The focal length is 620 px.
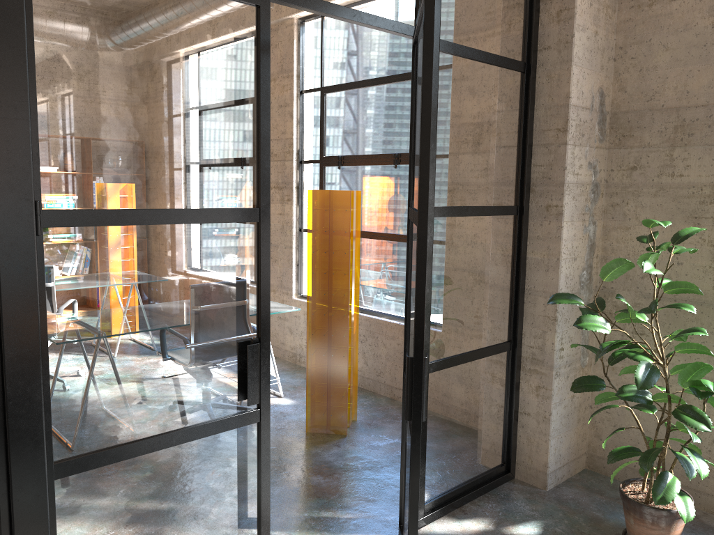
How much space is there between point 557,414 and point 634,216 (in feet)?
3.86

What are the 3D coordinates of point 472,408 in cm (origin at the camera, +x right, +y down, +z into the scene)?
(61, 75, 329)

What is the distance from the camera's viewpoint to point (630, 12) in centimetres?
335

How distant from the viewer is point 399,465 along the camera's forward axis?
3.73 metres

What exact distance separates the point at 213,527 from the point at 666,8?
328 cm

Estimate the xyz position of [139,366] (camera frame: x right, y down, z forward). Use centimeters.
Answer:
(-70, 32, 200)

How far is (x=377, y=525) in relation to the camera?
3056 mm

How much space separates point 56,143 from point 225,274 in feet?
2.26

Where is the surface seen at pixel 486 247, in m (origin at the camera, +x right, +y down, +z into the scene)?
(0.67, -0.10, 3.22)

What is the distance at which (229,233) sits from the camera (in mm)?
2174

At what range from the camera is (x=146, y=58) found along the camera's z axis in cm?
191

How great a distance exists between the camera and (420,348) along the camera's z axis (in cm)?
207

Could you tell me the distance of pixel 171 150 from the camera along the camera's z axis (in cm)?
200

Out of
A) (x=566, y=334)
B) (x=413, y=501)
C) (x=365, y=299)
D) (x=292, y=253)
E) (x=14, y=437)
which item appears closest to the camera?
(x=14, y=437)

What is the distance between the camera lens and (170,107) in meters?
1.98

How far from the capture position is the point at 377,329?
4.98 meters

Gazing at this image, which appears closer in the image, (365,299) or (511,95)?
(511,95)

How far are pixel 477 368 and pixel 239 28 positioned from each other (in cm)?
207

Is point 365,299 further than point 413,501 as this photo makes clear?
Yes

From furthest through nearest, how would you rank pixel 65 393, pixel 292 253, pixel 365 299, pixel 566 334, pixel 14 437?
pixel 292 253
pixel 365 299
pixel 566 334
pixel 65 393
pixel 14 437

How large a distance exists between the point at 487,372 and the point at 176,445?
1.81 m

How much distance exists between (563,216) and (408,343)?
1180mm
